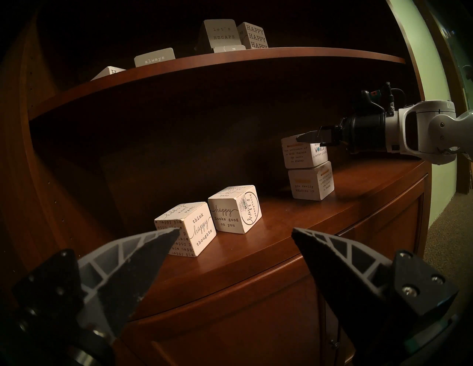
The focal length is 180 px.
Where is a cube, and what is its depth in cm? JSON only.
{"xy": [192, 217], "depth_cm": 31.6}
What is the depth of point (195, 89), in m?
0.318
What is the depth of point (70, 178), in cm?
29.2
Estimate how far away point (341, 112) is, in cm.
64.9
